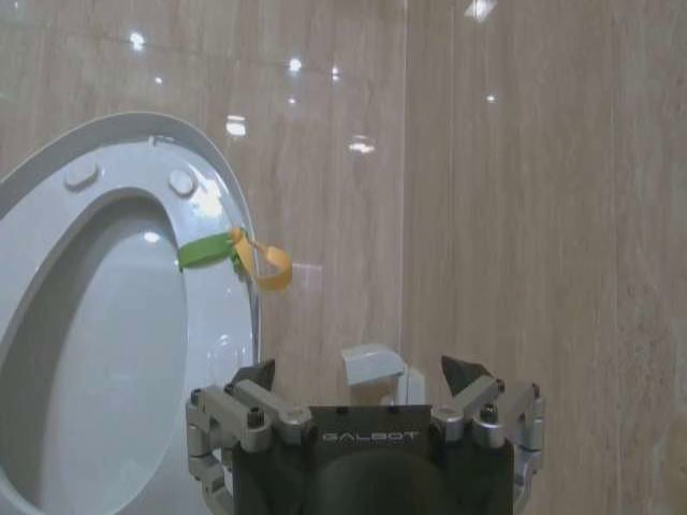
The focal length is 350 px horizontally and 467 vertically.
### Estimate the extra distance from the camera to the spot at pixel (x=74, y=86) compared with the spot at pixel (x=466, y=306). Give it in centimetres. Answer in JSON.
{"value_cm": 20.9}

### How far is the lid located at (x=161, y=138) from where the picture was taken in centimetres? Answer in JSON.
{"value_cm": 54.6}

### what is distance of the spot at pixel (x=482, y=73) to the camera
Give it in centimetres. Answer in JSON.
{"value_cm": 51.6}

